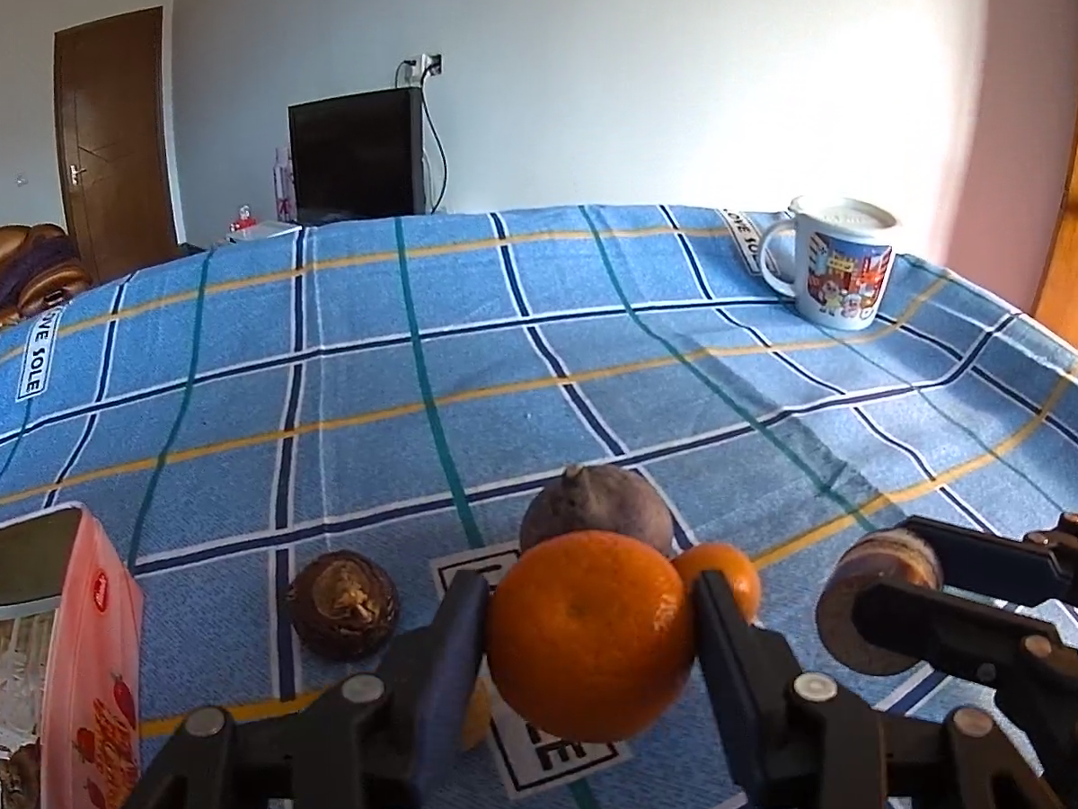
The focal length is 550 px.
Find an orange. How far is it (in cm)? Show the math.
Position in the image: (587, 626)
Edges: (486, 636), (693, 636)
Span in pixels = 693 - 486 = 207 px
Real span ≈ 4.1 cm
Depth = focal length × real span / span in pixels = 550 × 4.1 / 207 = 10.9 cm
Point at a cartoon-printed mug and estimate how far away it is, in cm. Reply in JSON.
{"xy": [846, 236], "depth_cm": 36.5}
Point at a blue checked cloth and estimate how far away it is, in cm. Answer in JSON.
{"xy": [377, 391], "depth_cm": 29.1}
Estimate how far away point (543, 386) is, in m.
0.304
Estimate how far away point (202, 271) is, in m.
0.318
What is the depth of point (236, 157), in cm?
226.2
